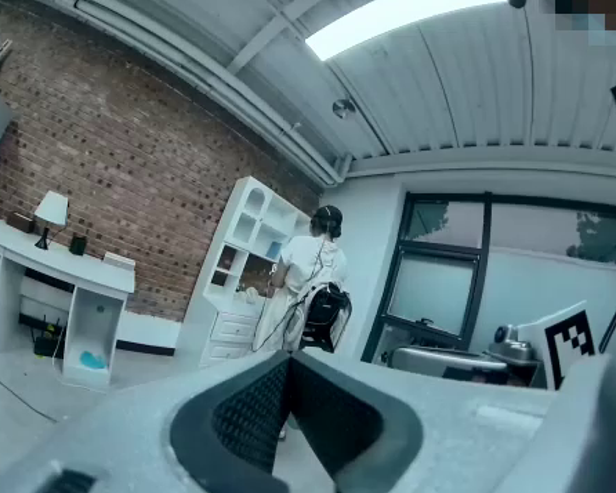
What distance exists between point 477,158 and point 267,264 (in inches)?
105.23

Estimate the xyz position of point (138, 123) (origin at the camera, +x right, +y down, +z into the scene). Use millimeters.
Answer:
(-1441, -1073, 1321)

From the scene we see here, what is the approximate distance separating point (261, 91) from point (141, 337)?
2811 millimetres

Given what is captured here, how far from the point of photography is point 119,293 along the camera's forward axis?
95.7 centimetres

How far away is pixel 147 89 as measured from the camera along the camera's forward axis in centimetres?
129.7

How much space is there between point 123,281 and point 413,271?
106.11 inches

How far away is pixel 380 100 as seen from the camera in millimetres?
1799

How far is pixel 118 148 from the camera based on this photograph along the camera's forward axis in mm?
1238

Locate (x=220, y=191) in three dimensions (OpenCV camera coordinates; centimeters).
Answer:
(-89.4, -57.1, 199.1)

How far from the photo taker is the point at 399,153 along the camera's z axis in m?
2.432

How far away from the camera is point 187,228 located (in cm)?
178.1

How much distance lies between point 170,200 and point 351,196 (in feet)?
7.270

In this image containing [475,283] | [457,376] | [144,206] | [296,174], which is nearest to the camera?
[457,376]

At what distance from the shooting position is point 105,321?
3.895 feet

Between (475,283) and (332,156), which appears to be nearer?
(475,283)

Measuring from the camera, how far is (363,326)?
6.933 ft

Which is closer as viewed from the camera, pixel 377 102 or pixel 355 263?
pixel 377 102

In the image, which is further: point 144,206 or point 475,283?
point 475,283

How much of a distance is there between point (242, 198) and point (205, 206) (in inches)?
16.20

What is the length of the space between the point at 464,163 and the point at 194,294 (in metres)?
3.058

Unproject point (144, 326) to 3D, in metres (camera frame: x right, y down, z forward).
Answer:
(-1.482, 0.736, 1.514)

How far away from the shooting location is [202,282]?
1742 millimetres

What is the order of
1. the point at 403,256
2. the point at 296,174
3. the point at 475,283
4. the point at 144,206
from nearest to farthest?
the point at 144,206, the point at 475,283, the point at 403,256, the point at 296,174
